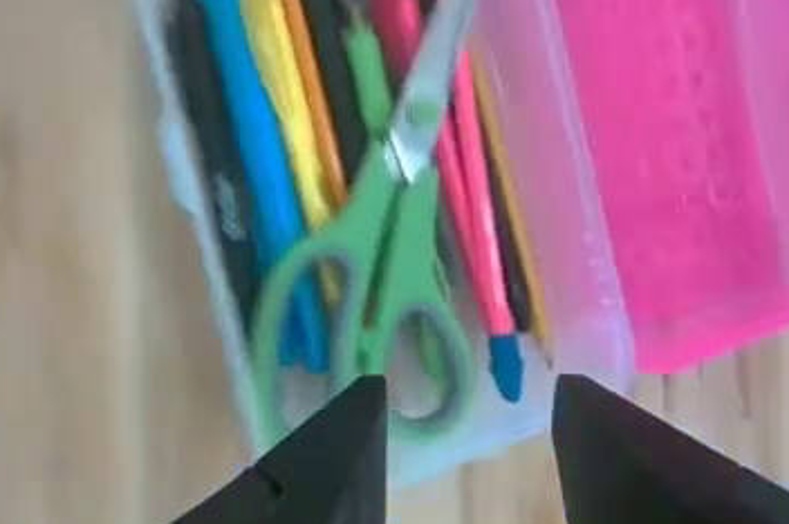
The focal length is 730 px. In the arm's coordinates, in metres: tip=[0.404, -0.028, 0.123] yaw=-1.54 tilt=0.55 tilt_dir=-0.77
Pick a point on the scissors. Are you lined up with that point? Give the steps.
Scissors: pixel (379, 238)
Spot straight below the gripper: (273, 345)
Gap right in the image: about 0.032 m
Gap up in the image: about 0.034 m
Image right, in the arm's axes = (cos(yaw), sin(yaw)) = (cos(-1.54), sin(-1.54)) = (0.031, -1.000)
Image up, in the arm's axes = (-sin(yaw), cos(yaw)) = (1.000, 0.031)
Move = gap right * image right + gap up * image up = 0.032 * (0.031, -1.000) + 0.034 * (1.000, 0.031) = (0.035, -0.031) m
Goal = tip + move = (0.404, -0.028) + (0.035, -0.031) = (0.439, -0.059) m
Distance to move = sqrt(0.035^2 + (-0.031)^2) = 0.047 m
Lined up (within 0.02 m)? 0.047 >= 0.02, so no
